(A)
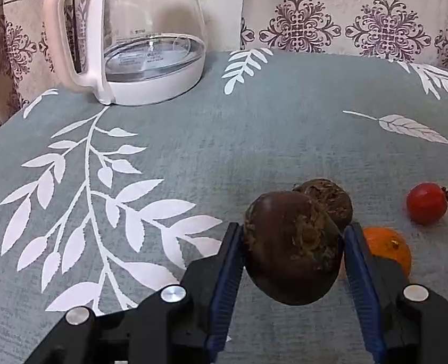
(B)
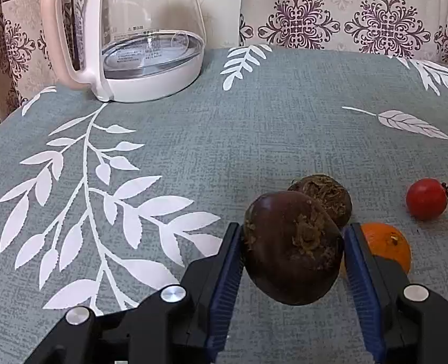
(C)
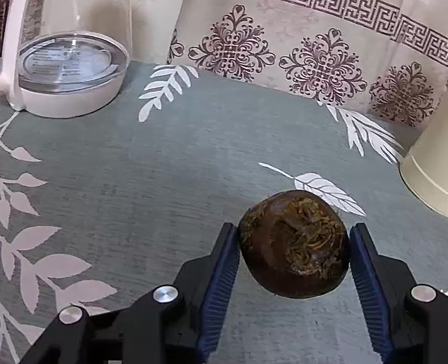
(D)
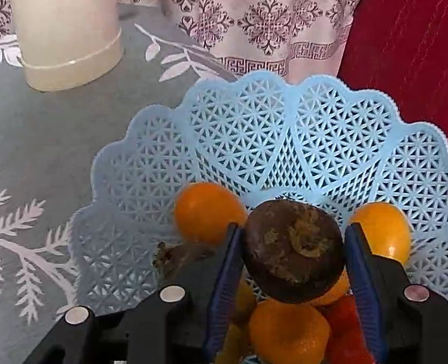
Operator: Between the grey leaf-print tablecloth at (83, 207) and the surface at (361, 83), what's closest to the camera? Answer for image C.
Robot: The grey leaf-print tablecloth at (83, 207).
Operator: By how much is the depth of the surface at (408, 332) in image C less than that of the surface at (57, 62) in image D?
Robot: 8.7 in.
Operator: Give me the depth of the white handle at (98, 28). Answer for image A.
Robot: About 11.9 in.
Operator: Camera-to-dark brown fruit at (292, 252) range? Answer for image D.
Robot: About 4.3 in.
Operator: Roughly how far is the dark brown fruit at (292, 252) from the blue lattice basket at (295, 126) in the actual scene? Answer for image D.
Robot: About 5.0 in.
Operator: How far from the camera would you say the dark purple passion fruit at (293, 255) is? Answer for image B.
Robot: About 4.1 in.
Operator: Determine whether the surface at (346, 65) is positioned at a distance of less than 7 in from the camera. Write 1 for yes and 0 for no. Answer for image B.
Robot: 0
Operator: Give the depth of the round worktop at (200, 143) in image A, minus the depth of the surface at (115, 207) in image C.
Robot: 1.8 in.
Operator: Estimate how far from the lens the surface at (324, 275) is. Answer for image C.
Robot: About 4.2 in.
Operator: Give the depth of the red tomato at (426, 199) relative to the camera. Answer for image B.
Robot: About 7.3 in.
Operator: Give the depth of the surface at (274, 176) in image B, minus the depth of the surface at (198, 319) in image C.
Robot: 6.5 in.
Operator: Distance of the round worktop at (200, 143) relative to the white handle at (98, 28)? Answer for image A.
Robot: About 6.7 in.
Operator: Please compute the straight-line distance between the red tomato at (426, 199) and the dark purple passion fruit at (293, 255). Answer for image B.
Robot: About 5.4 in.
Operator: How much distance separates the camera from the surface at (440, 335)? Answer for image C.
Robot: About 2.1 in.
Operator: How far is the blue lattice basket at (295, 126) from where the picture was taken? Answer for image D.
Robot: About 8.6 in.
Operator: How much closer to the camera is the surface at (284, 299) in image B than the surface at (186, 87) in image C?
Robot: 11.4 in.
